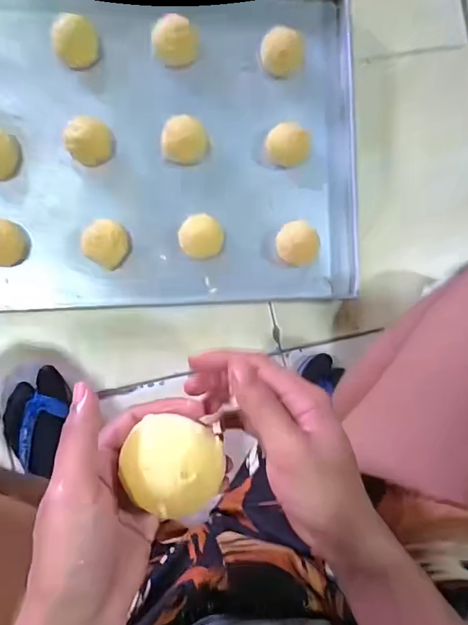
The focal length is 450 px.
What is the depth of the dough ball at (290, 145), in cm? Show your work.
Opposite edges: (287, 121), (287, 168)
Actual span ≈ 6.6 cm
Span in the image = 168 - 121 = 47 px
Depth = focal length × actual span / span in the image = 450 × 6.6 / 47 = 63.2 cm
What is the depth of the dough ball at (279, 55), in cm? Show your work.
Opposite edges: (281, 25), (281, 78)
Actual span ≈ 7.6 cm
Span in the image = 78 - 25 = 53 px
Depth = focal length × actual span / span in the image = 450 × 7.6 / 53 = 64.5 cm
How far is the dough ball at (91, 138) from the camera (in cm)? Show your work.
Opposite edges: (63, 141), (114, 141)
Actual span ≈ 7.0 cm
Span in the image = 114 - 63 = 51 px
Depth = focal length × actual span / span in the image = 450 × 7.0 / 51 = 61.8 cm
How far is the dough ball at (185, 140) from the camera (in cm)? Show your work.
Opposite edges: (185, 114), (185, 166)
Actual span ≈ 7.1 cm
Span in the image = 166 - 114 = 52 px
Depth = focal length × actual span / span in the image = 450 × 7.1 / 52 = 61.4 cm
